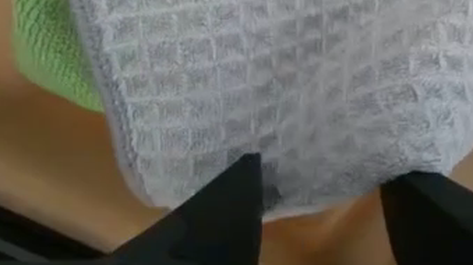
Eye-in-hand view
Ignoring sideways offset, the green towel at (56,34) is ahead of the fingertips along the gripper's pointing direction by 5.3 cm.
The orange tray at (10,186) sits 11.0 cm from the gripper's fingertips.
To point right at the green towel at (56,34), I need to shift 8.5 cm left and 2.2 cm up.
